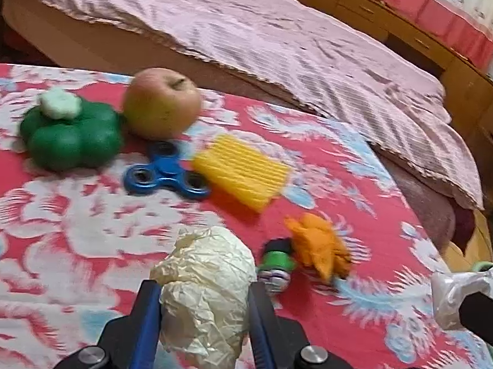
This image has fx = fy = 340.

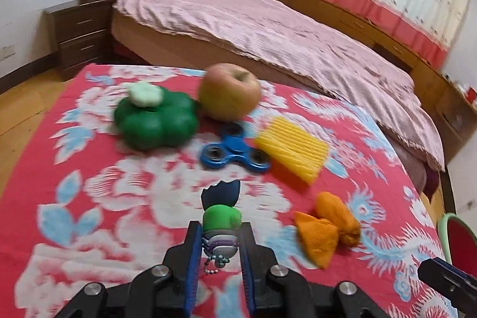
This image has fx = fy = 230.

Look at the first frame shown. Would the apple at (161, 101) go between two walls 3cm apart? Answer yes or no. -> No
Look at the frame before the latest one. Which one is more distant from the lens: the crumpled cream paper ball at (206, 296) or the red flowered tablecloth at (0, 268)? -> I think the red flowered tablecloth.
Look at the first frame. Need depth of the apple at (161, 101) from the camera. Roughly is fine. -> 28cm, roughly.
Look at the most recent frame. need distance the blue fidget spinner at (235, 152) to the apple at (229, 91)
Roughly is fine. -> Best guess: 6cm.
